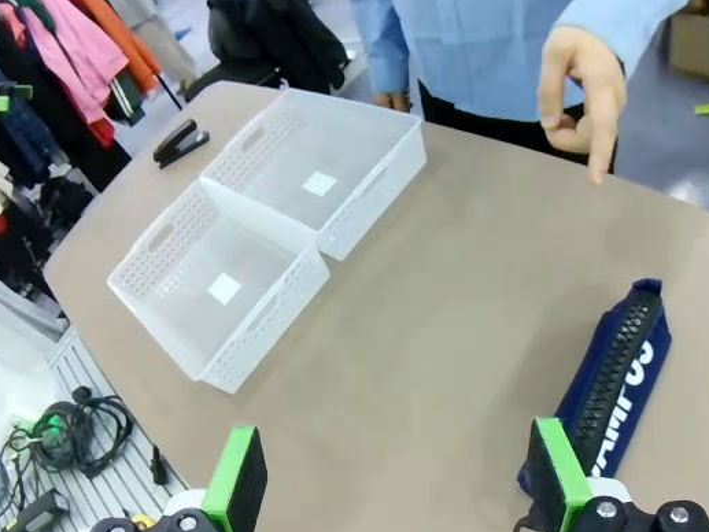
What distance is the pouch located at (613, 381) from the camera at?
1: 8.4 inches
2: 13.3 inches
2
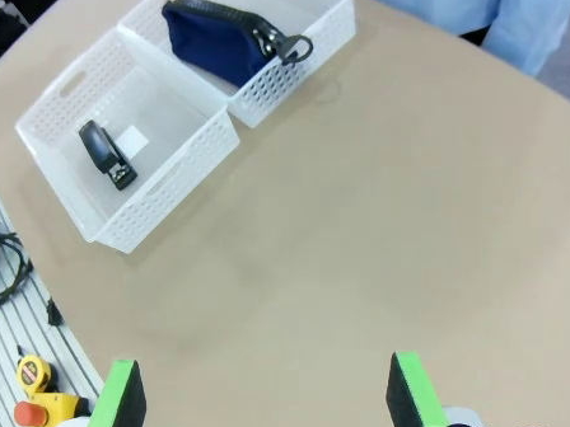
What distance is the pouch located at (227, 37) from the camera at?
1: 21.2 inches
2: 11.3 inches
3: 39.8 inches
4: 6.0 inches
1
